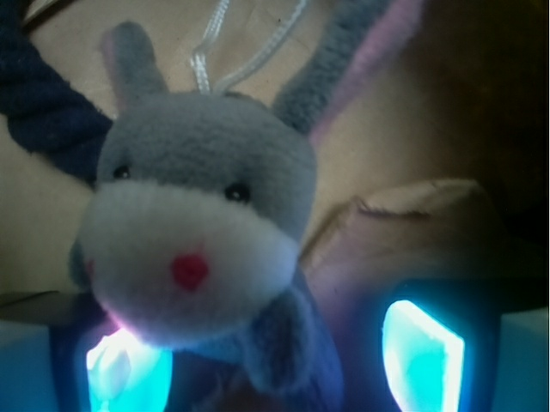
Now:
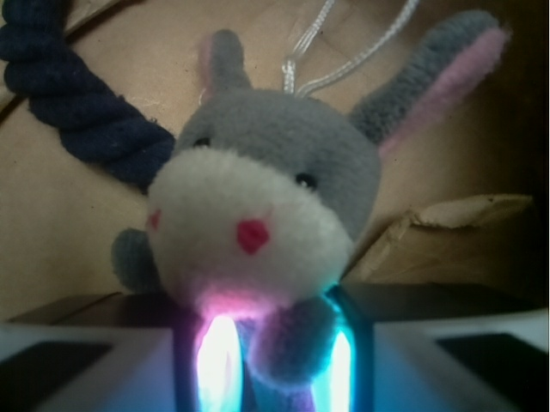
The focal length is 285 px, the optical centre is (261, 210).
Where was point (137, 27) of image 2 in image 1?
[92, 13]
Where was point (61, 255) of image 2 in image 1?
[9, 242]
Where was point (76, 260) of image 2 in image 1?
[23, 248]
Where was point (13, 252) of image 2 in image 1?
out of view
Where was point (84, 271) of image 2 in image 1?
[32, 259]
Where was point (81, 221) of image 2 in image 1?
[29, 208]
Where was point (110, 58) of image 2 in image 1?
[64, 43]
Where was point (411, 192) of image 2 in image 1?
[365, 182]
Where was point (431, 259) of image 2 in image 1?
[384, 248]
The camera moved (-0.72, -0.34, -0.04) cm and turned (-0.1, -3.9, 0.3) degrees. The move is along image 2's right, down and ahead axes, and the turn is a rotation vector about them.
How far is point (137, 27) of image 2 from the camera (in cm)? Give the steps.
Match in image 1: (92, 13)
Lens distortion: too large to triangulate
Depth: about 7.5 cm
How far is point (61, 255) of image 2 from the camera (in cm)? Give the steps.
Match in image 1: (9, 242)
Lens distortion: too large to triangulate
Depth: about 7.4 cm
